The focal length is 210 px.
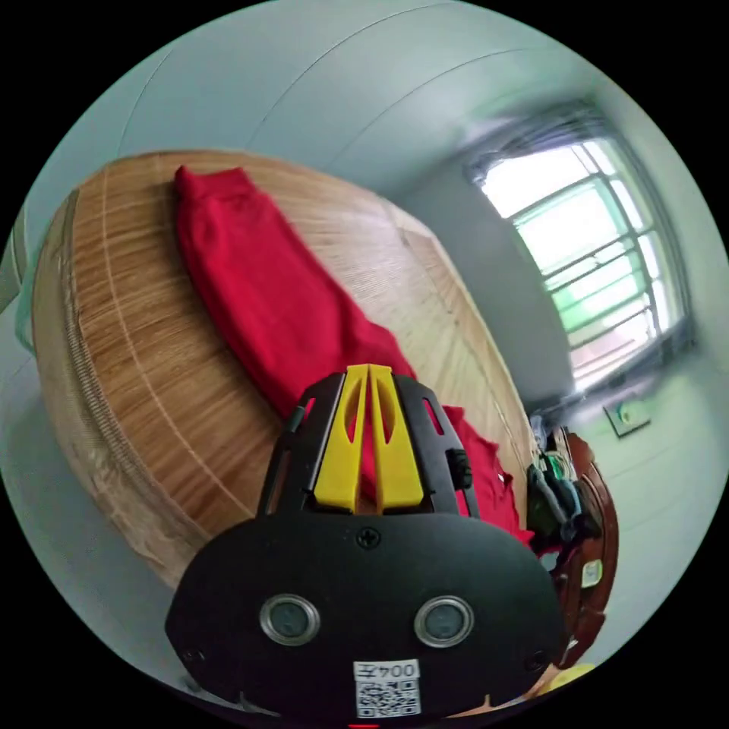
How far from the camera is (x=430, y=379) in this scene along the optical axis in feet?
1.323

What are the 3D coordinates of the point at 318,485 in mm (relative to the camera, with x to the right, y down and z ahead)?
(-16, 37, 64)

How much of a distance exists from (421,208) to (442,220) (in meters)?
0.242

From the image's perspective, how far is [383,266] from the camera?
43.6 cm

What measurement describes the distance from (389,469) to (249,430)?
124mm

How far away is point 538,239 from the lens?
4.582 ft

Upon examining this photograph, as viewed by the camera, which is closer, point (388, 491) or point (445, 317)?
point (388, 491)

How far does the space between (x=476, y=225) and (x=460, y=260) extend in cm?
38.9

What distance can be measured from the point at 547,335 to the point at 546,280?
21.22 inches

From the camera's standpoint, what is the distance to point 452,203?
1549 millimetres

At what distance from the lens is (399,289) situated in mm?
449

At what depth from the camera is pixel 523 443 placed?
1.085 m

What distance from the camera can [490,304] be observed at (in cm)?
177.3

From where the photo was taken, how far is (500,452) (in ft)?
2.004

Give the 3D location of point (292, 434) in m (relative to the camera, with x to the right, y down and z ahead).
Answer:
(-0.029, 0.025, 0.080)

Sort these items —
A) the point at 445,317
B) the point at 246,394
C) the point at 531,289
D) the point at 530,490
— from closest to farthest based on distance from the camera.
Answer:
the point at 246,394
the point at 445,317
the point at 530,490
the point at 531,289

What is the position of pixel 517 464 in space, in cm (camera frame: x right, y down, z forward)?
(70.0, 42.8, 78.7)

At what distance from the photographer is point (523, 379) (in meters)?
1.921

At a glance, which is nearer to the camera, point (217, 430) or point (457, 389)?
point (217, 430)

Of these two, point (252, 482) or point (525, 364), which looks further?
point (525, 364)

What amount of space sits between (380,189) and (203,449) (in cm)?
227.4

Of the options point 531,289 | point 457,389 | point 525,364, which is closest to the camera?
point 457,389
